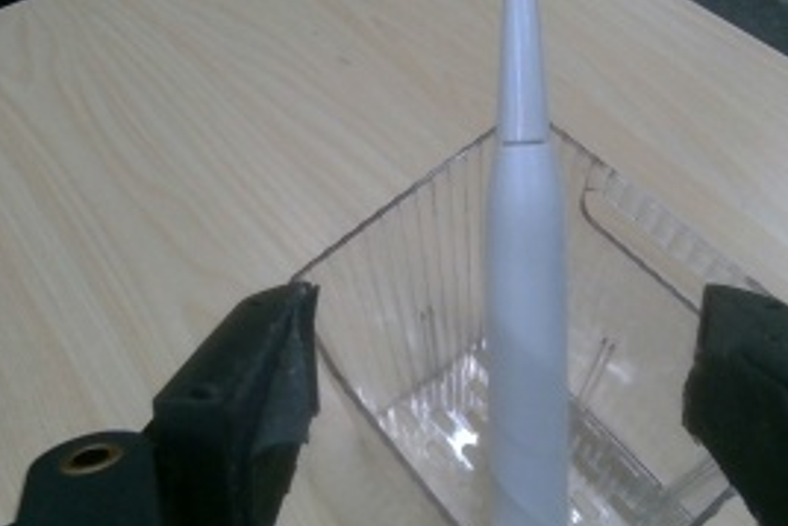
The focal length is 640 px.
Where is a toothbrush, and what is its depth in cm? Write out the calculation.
Position in the image: (524, 295)
Edge pixels: (485, 272), (565, 271)
Size in pixels = √((565 - 485)² + (272 - 271)²) = 80 px
True size ≈ 2.3 cm
Distance from the camera = focal length · true size / size in pixels = 640 · 2.3 / 80 = 18.4 cm
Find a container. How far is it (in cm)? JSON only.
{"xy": [404, 301], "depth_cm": 21.6}
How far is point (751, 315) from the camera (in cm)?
8.7
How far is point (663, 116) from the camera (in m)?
0.35
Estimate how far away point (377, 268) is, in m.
0.19
